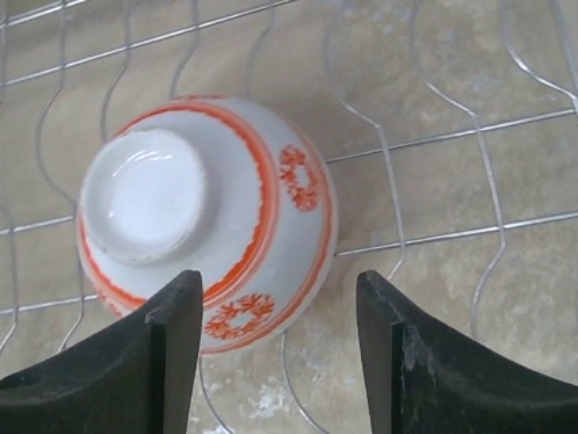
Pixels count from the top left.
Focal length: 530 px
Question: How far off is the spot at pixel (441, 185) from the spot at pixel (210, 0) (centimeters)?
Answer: 17.5

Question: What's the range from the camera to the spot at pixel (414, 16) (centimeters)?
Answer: 28.2

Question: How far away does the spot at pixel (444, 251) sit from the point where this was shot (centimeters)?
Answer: 25.6

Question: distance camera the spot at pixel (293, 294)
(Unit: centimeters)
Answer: 20.2

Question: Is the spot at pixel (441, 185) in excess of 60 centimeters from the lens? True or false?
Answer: False

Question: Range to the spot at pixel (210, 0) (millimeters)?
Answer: 318

